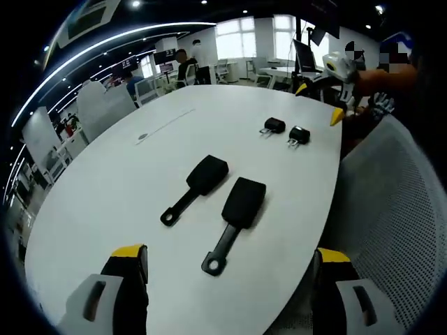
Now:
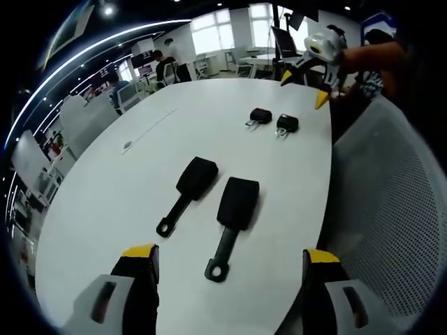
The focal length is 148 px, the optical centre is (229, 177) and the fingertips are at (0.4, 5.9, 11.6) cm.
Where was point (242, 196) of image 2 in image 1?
[248, 196]
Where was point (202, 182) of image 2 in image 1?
[211, 179]
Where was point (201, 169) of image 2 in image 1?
[212, 167]
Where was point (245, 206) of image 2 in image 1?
[250, 206]
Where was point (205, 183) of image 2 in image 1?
[215, 181]
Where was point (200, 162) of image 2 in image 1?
[212, 160]
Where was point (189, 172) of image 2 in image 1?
[200, 169]
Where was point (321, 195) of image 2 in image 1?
[325, 202]
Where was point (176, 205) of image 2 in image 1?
[183, 197]
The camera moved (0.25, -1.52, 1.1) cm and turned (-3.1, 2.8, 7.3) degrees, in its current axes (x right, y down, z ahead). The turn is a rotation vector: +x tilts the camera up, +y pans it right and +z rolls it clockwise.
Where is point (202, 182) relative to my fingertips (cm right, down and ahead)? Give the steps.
In image 1: (211, 179)
Lens distortion: small
Corrected for the turn = (211, 179) rotated by (3.1, -2.8, -7.3) degrees = (204, 174)
Parallax in y = 174 - 182 = -8 px, too small to triangulate
Depth ≈ 24.8 cm
Right of the camera ≈ -4.7 cm
Down from the camera ≈ 0.9 cm
Offset = (right, down, depth) - fingertips = (-4.7, 0.9, 24.8) - (0.4, 5.9, 11.6) = (-5.1, -5.0, 13.2) cm
Between the fingers? no
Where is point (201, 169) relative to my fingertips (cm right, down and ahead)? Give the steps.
In image 1: (212, 167)
Lens distortion: small
Corrected for the turn = (212, 167) rotated by (3.1, -2.8, -7.3) degrees = (203, 162)
Parallax in y = 162 - 169 = -7 px, too small to triangulate
Depth ≈ 25.2 cm
Right of the camera = (x - centre x) · depth / focal length = (201 - 229) · 25.2 / 148 = -4.8 cm
Down from the camera = (y - centre y) · depth / focal length = (169 - 177) · 25.2 / 148 = -1.4 cm
Offset = (right, down, depth) - fingertips = (-4.8, -1.4, 25.2) - (0.4, 5.9, 11.6) = (-5.2, -7.3, 13.6) cm
Between the fingers? no
